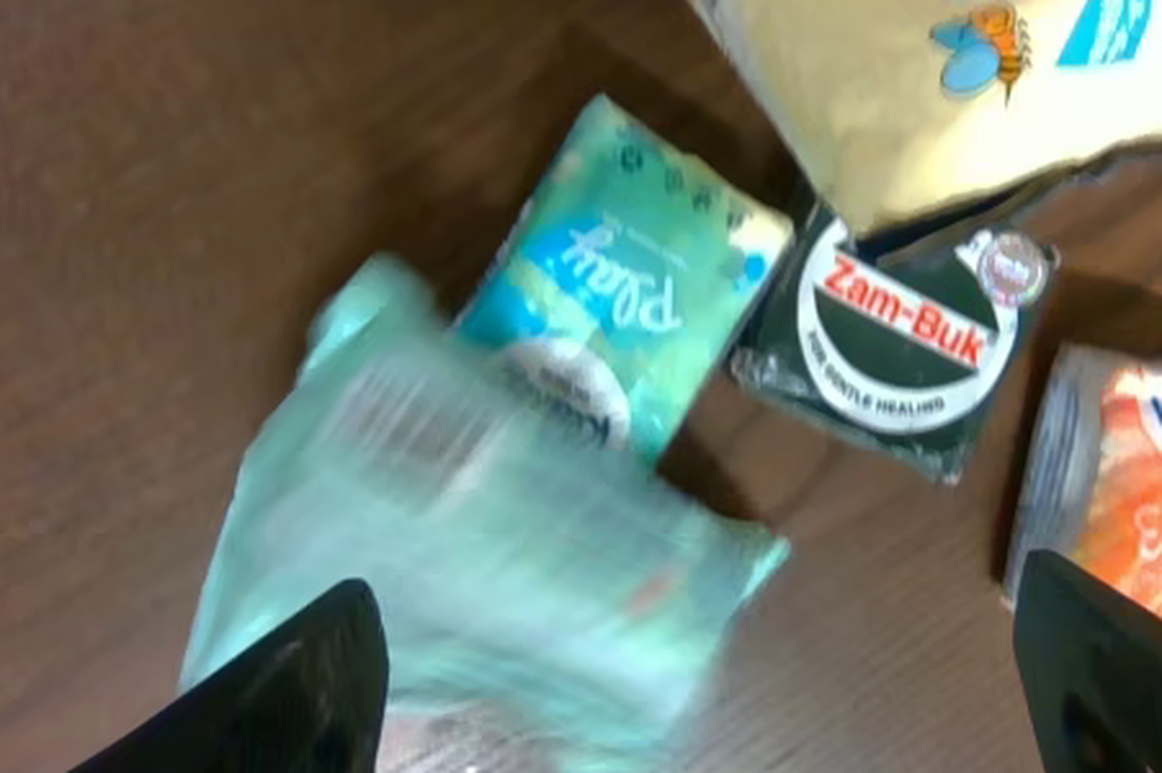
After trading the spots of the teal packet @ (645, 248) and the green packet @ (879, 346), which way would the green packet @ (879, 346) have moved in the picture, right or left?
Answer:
left
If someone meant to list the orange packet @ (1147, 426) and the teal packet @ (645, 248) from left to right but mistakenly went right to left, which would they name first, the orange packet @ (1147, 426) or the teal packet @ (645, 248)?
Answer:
the orange packet
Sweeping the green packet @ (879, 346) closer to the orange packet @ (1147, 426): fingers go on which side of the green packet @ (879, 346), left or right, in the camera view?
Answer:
left
